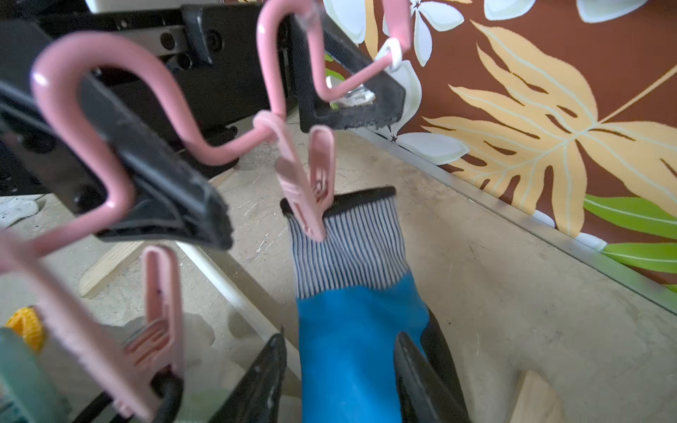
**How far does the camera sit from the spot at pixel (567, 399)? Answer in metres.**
Roughly 0.186m

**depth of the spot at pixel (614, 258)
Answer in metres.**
Roughly 0.255m

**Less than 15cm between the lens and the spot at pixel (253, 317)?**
No

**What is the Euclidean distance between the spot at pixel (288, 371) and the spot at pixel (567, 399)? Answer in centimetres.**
Roughly 22.8cm

